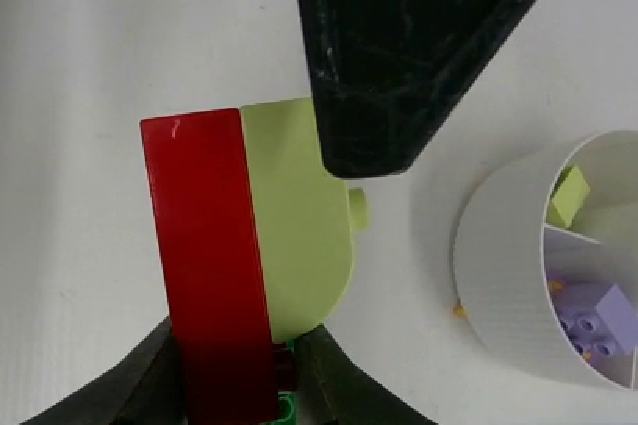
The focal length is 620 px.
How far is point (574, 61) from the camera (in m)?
0.463
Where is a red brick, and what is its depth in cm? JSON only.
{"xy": [208, 260], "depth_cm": 12.1}
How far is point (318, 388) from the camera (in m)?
0.097
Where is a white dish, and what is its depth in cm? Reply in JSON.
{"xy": [513, 274], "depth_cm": 33.2}
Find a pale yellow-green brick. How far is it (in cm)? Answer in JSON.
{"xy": [302, 219], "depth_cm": 12.2}
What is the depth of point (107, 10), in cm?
34.5
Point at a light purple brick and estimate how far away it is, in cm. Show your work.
Position in the image: (599, 321)
Endpoints: (577, 283), (622, 356)
Span in pixels = sqrt((622 - 577)**2 + (356 - 283)**2) = 86 px
Actual span ~ 4.2 cm
Depth = focal length * actual span / span in pixels = 620 * 4.2 / 86 = 30.3 cm
